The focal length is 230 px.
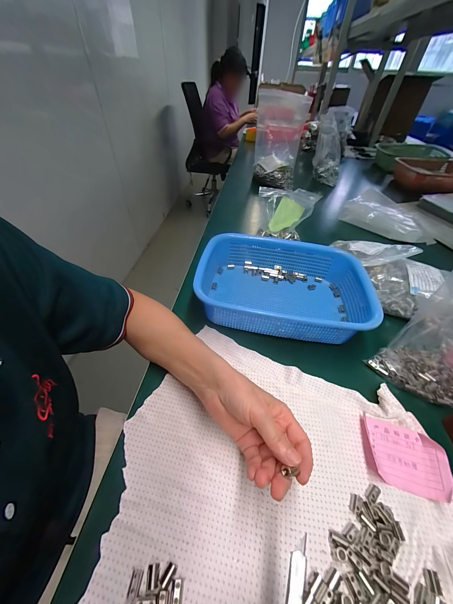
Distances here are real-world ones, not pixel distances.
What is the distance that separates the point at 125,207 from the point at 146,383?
100.99 inches

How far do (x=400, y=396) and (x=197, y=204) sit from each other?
2528 mm

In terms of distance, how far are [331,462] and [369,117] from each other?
7.248 feet

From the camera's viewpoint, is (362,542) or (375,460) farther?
(375,460)

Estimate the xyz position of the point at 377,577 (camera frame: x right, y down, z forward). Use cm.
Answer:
(13.1, 23.9, 19.8)

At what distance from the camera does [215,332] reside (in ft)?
1.23

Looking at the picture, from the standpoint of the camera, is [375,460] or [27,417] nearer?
[27,417]

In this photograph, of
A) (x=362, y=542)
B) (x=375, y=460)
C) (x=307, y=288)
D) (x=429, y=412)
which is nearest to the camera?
(x=362, y=542)

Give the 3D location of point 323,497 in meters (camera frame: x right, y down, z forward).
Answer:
(0.101, 0.204, 0.238)

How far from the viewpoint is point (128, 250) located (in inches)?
100.29

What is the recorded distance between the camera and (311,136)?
123.1 centimetres

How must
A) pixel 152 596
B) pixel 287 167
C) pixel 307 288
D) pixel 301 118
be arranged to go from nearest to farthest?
pixel 152 596 → pixel 307 288 → pixel 287 167 → pixel 301 118

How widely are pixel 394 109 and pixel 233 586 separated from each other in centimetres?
216.2

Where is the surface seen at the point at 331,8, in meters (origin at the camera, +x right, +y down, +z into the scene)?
(0.641, -1.788, 1.388)

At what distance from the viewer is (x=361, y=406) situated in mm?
303

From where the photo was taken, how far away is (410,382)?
325 millimetres

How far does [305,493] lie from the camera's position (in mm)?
240

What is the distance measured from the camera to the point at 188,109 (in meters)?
2.05

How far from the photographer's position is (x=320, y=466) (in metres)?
0.26

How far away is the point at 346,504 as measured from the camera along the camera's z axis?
0.23 m

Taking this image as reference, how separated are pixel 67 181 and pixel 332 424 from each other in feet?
9.23

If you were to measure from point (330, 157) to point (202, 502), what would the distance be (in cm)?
114.1

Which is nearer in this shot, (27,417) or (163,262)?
(27,417)
